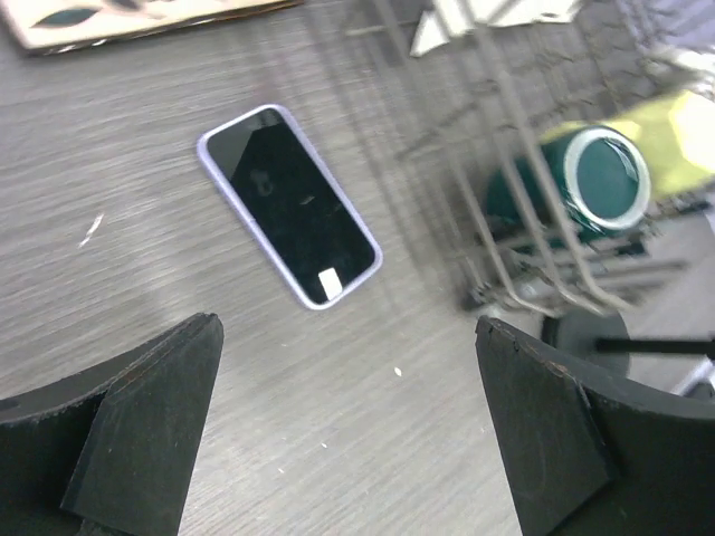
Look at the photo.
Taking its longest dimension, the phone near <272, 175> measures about 15.3 cm.
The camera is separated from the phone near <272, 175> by 32.5 cm.
